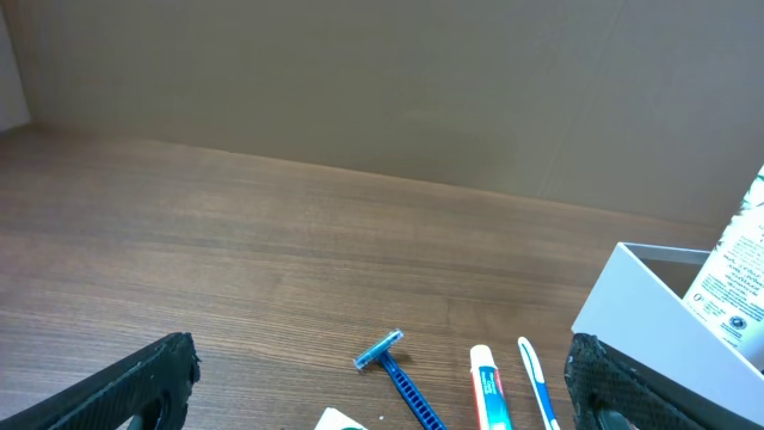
I want to know how far the toothbrush at pixel (531,363) is from the camera. Tell me briefly. Answer: 31.3 cm or so.
is the gripper right of the toothbrush at pixel (531,363) Answer: No
How close are the fingertips to the white tube at pixel (725,293), distance-wise? Tell me briefly. Answer: The fingertips are 25.9 cm from the white tube at pixel (725,293).
In the picture from the camera on the wrist, what's the up/down difference between the toothbrush at pixel (531,363) and the gripper's direction line? Tell me briefly. Answer: Nudge it 17.3 cm down.
